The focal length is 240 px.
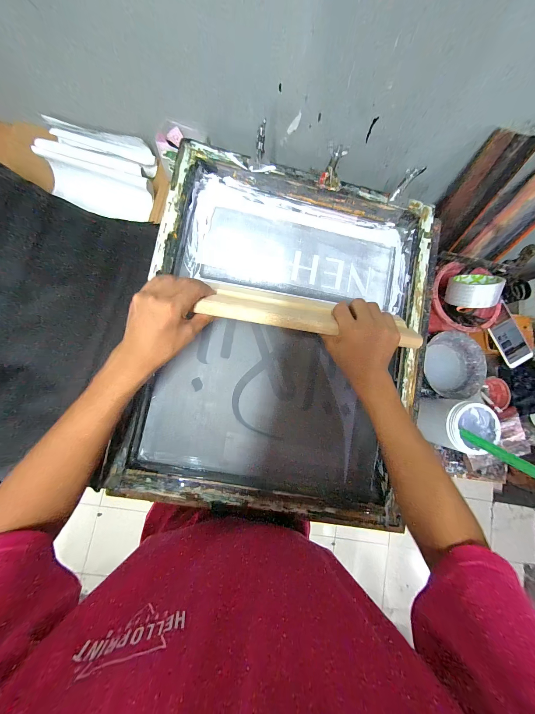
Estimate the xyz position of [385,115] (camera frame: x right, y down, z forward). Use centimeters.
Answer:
(20.9, -42.6, 43.2)

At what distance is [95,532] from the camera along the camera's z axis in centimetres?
119.4

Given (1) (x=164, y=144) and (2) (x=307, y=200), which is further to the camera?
(1) (x=164, y=144)

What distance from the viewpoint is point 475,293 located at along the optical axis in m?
0.50

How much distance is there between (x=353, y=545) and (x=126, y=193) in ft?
5.56

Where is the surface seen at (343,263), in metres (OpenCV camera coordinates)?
(0.141, -0.174, 0.454)

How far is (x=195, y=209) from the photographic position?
43.1 cm

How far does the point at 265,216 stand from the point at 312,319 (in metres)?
0.24

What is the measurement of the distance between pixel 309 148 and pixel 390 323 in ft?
1.43

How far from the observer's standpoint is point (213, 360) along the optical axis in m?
0.42

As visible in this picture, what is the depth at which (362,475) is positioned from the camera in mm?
406

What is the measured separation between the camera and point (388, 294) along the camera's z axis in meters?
0.46

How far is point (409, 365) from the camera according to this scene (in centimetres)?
41.1

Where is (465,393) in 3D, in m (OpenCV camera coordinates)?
(0.472, 0.087, 0.582)

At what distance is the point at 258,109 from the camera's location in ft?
1.50

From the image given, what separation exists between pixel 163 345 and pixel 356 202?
41.0 centimetres

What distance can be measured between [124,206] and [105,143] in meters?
0.14

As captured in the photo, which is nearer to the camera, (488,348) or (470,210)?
(470,210)

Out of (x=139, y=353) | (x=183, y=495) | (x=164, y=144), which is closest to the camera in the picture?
(x=139, y=353)

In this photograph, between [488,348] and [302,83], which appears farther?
[488,348]

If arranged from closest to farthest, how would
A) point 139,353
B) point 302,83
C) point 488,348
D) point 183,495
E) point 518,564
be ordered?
point 139,353
point 183,495
point 302,83
point 488,348
point 518,564

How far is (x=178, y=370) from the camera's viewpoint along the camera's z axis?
0.41 metres

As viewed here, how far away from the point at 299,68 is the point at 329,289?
352mm
